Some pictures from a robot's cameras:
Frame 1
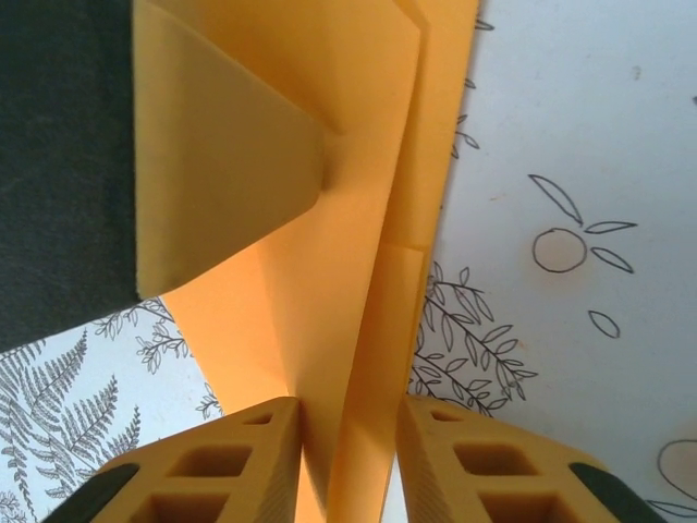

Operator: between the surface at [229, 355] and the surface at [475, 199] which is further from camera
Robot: the surface at [229, 355]
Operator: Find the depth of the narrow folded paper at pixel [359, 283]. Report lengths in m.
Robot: ~0.088 m
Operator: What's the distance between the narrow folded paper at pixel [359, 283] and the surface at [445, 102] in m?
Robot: ~0.038 m
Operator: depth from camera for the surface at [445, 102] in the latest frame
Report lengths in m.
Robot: ~0.077 m
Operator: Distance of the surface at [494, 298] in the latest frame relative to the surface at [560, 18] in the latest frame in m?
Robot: ~0.048 m
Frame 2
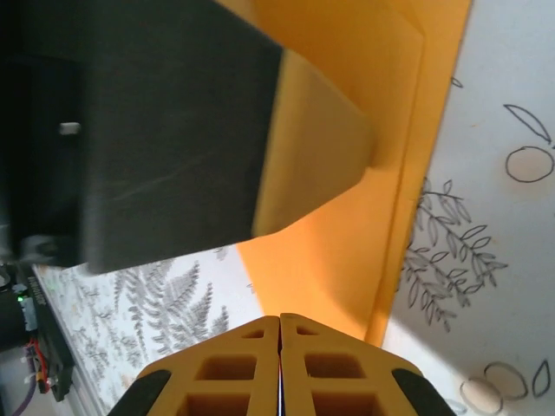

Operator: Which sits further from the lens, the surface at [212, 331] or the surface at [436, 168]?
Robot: the surface at [212, 331]
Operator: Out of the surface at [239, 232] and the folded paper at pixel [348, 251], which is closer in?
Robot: the surface at [239, 232]
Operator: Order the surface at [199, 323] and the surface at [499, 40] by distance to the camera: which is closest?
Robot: the surface at [499, 40]
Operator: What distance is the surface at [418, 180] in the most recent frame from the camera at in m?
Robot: ~0.089 m
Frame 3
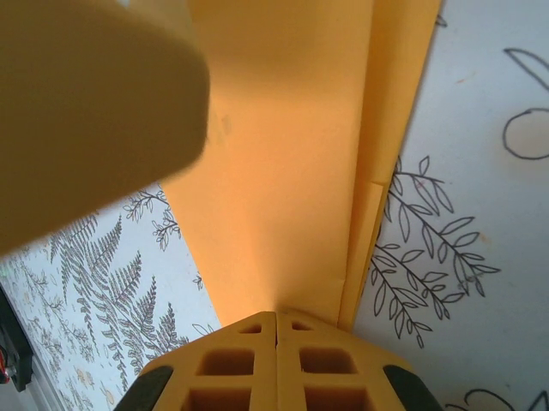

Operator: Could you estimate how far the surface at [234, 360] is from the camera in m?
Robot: ~0.073 m
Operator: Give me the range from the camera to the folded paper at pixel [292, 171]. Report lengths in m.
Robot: ~0.078 m
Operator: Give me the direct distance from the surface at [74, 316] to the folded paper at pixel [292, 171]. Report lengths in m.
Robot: ~0.199 m
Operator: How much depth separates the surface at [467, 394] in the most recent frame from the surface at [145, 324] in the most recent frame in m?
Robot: ~0.082 m
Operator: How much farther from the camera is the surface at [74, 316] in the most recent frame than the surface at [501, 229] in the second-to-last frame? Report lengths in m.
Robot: 0.130 m
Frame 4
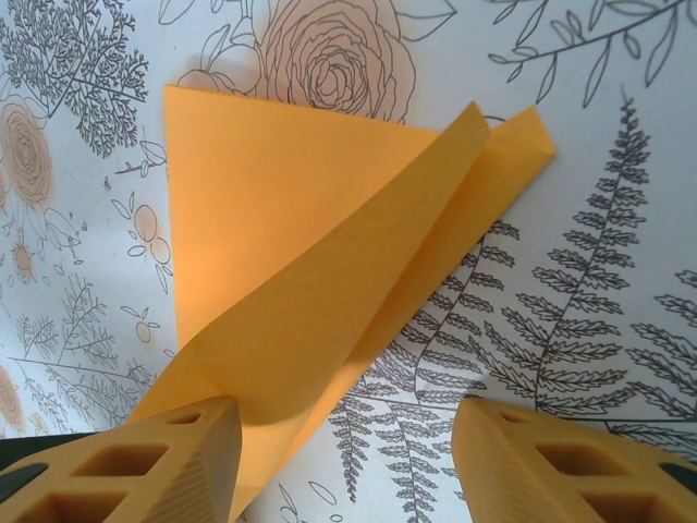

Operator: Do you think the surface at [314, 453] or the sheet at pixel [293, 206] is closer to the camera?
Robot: the sheet at pixel [293, 206]
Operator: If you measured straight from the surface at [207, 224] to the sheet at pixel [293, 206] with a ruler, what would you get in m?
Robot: ~0.031 m
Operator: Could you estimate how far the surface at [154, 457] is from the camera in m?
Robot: ~0.072 m
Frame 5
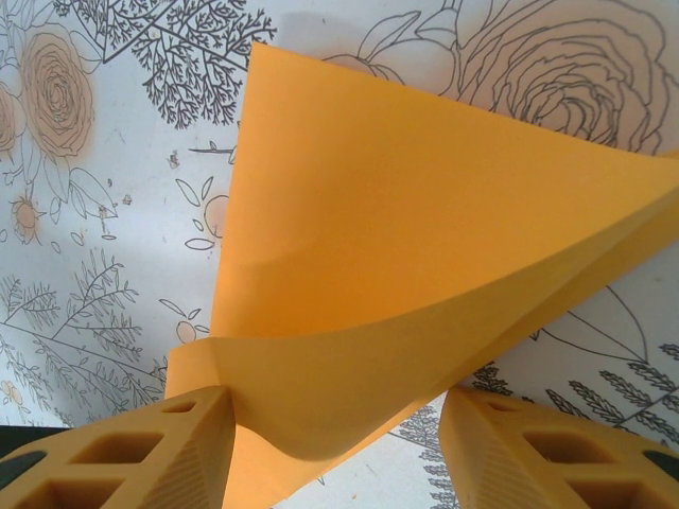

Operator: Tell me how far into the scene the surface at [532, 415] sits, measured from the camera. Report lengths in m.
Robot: ~0.076 m
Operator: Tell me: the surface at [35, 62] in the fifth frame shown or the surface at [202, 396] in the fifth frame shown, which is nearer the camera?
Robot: the surface at [202, 396] in the fifth frame shown
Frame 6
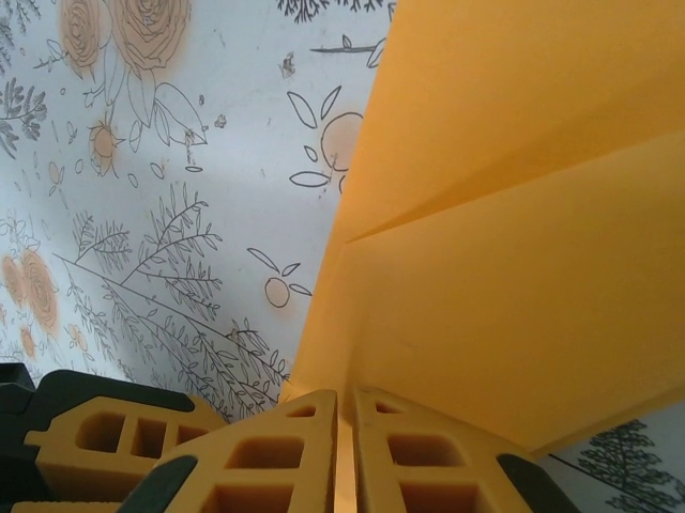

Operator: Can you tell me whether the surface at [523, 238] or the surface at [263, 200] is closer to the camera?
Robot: the surface at [523, 238]
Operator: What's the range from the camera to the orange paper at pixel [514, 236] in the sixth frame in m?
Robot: ~0.065 m
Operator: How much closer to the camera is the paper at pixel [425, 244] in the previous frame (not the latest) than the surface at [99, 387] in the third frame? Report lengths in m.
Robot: 0.122 m
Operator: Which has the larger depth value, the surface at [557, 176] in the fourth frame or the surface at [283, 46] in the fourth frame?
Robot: the surface at [283, 46] in the fourth frame
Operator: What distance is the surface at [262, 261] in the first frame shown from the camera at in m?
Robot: ~0.101 m
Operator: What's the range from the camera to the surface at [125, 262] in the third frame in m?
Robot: ~0.149 m
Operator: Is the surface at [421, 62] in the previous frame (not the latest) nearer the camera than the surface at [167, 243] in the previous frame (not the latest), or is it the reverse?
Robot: the surface at [421, 62] in the previous frame (not the latest)
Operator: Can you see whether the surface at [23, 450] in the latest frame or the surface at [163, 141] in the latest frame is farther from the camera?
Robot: the surface at [163, 141] in the latest frame
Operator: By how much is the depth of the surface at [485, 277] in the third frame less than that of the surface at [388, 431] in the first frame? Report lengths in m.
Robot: 0.034 m
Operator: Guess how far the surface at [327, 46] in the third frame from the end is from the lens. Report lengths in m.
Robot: ~0.087 m
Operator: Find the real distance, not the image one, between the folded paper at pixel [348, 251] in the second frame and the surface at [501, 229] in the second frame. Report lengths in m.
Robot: ~0.042 m
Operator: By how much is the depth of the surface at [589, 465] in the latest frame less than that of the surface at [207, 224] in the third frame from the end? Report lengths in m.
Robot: 0.048 m
